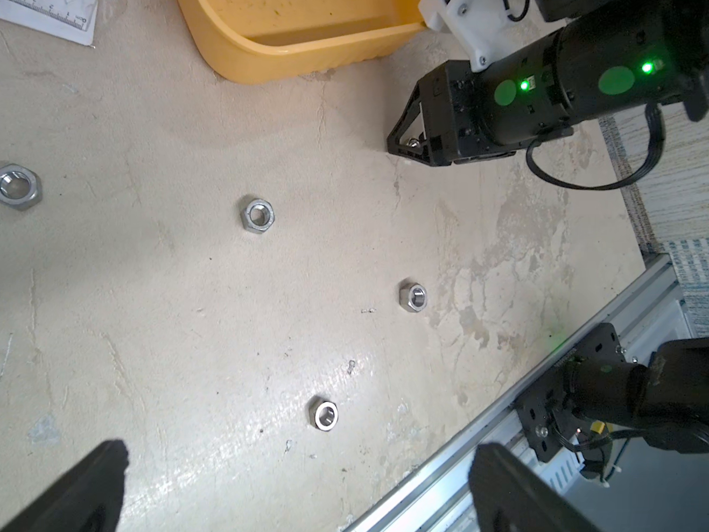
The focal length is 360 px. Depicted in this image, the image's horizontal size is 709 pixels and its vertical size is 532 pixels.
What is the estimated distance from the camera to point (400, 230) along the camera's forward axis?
362 millimetres

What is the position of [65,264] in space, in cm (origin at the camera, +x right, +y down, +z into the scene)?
(-18.9, -0.1, 21.3)

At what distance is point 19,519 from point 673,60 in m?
0.284

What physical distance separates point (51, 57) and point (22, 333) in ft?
0.568

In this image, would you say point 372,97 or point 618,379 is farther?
point 618,379

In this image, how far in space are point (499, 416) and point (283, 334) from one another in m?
0.259

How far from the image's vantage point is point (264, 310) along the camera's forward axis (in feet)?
0.925

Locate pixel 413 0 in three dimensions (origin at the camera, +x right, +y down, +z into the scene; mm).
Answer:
(57, -252, 369)

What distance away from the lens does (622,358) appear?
20.63 inches

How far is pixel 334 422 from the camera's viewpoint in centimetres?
29.9

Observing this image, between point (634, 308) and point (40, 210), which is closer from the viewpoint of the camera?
point (40, 210)

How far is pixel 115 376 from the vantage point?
0.734ft

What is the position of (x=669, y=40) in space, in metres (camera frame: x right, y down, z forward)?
(0.146, -0.100, 0.190)

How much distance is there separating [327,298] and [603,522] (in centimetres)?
43.9

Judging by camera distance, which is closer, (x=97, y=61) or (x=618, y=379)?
(x=97, y=61)

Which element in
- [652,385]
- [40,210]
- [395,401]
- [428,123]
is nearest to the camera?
[40,210]

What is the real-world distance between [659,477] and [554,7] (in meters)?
0.602

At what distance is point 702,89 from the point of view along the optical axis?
0.652 feet

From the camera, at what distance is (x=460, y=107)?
0.917ft

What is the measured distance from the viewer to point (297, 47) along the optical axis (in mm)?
242

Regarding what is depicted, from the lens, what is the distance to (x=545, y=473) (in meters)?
0.435

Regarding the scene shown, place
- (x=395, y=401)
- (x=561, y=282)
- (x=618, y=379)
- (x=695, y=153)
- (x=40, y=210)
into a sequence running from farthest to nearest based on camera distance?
1. (x=695, y=153)
2. (x=561, y=282)
3. (x=618, y=379)
4. (x=395, y=401)
5. (x=40, y=210)

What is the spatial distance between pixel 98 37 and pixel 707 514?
0.918 m
